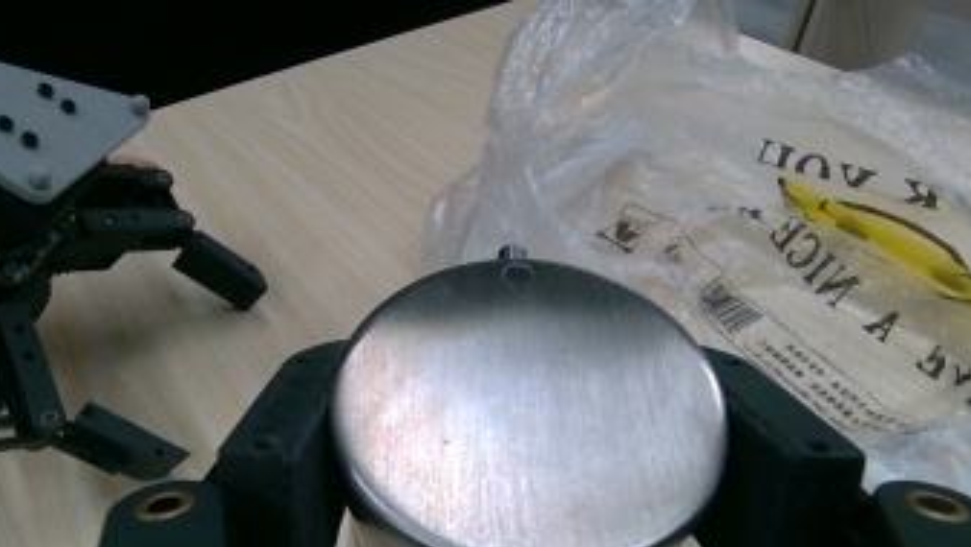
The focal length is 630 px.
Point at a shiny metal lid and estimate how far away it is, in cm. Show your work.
Position in the image: (528, 413)
Opposite edges: (332, 416), (724, 416)
Span in pixels = 724 - 332 = 392 px
Physical span: about 4.7 cm
Distance = focal length * physical span / span in pixels = 630 * 4.7 / 392 = 7.6 cm
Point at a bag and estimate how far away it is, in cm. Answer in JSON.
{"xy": [825, 208], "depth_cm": 32.4}
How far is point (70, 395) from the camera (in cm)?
27.5
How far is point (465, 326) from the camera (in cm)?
8.4
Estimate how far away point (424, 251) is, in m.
0.336
